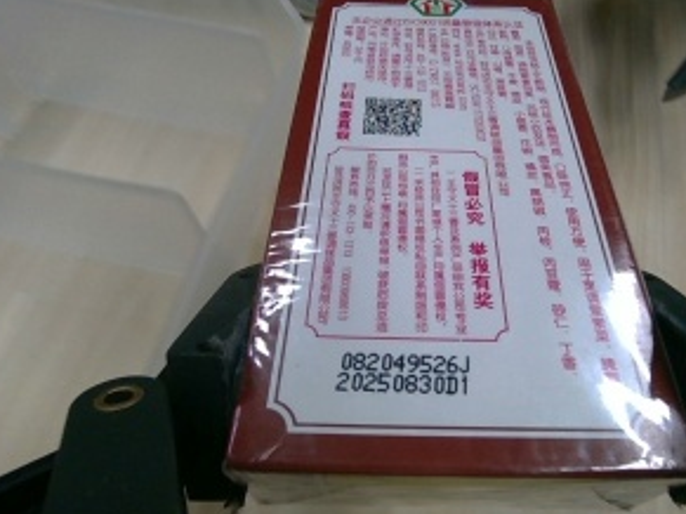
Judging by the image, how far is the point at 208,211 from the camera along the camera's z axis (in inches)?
9.15

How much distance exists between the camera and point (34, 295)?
0.213 m

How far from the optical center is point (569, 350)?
0.063 m

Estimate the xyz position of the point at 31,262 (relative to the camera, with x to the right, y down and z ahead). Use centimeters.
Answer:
(-12.5, 0.3, 22.0)

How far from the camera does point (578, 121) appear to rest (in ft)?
0.283

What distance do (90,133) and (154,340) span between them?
0.115 m

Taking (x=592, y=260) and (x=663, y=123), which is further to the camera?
(x=663, y=123)

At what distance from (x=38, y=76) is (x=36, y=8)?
44mm

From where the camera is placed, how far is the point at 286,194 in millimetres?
81

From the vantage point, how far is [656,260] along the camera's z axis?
0.215 meters

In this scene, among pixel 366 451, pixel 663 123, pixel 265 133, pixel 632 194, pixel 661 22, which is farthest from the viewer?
pixel 661 22

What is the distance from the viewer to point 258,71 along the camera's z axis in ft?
0.691

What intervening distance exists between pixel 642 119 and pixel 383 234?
24.8 centimetres

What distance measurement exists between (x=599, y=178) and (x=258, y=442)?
64 mm

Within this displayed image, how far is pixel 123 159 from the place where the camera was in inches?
9.73

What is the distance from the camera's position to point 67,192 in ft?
0.573

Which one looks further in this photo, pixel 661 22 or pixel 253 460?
pixel 661 22

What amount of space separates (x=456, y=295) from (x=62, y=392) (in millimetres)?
176

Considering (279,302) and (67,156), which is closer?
(279,302)

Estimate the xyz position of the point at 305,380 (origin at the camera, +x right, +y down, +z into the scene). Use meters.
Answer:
(-0.005, 0.015, 0.065)

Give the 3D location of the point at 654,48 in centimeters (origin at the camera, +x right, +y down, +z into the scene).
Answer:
(18.4, -12.4, 28.6)

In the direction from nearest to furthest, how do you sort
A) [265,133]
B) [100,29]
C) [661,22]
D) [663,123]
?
[265,133], [100,29], [663,123], [661,22]
